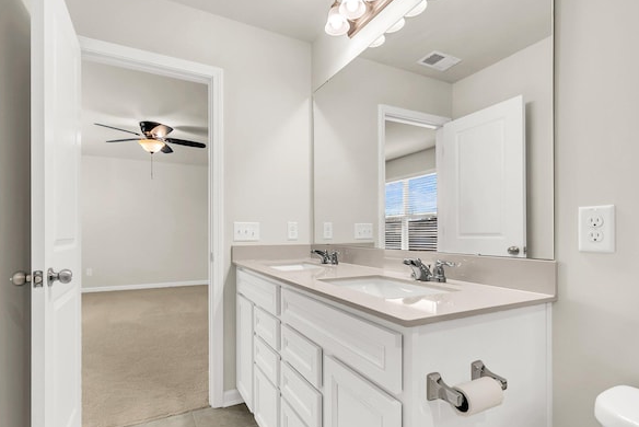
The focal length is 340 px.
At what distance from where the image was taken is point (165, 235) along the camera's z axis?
6250 millimetres

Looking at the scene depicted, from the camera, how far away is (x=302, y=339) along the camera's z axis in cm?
121

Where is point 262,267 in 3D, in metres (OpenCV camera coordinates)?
(-0.30, 0.28, 1.75)

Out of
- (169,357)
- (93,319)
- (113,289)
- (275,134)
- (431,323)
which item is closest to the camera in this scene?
(431,323)

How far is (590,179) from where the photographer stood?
0.94 meters

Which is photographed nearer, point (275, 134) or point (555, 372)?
point (555, 372)

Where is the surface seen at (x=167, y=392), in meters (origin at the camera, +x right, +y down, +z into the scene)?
(-0.98, 1.15, 2.16)

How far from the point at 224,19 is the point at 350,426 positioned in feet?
7.39

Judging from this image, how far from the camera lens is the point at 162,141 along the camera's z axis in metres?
3.95

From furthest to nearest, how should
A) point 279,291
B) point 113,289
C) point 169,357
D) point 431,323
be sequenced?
point 113,289 → point 169,357 → point 279,291 → point 431,323

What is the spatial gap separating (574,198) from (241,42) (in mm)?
2001

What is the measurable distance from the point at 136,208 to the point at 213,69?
4.76m

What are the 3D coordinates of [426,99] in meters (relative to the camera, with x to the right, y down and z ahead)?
(0.45, -0.48, 1.46)

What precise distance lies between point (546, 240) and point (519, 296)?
20 centimetres

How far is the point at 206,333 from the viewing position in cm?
343

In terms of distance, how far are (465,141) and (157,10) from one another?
1.83m

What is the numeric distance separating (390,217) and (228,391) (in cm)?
142

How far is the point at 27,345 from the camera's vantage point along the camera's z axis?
4.38 feet

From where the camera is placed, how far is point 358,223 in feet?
6.46

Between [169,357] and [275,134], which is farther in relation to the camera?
[169,357]

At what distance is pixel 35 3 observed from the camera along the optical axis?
1.08 m

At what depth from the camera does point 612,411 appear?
0.72 metres

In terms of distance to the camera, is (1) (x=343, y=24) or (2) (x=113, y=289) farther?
(2) (x=113, y=289)
